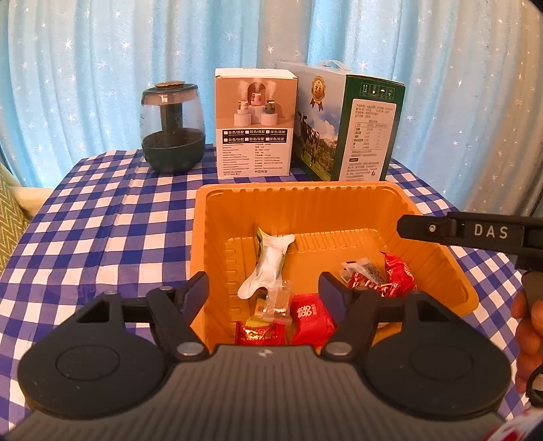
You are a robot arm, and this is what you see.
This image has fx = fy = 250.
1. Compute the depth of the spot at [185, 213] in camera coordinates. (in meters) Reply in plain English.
Seen from the camera, the spot at [185, 213] lies at a depth of 0.363 meters.
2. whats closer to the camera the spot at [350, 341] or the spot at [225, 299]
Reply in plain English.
Comparing the spot at [350, 341] and the spot at [225, 299], the smaller distance from the camera belongs to the spot at [350, 341].
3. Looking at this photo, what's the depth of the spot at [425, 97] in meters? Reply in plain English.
The camera is separated from the spot at [425, 97] by 0.612 meters.
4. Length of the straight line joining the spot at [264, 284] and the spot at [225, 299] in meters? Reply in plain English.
A straight line from the spot at [264, 284] to the spot at [225, 299] would be 0.043 meters long.
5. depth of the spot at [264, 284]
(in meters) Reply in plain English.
The estimated depth of the spot at [264, 284] from the camera is 0.235 meters.
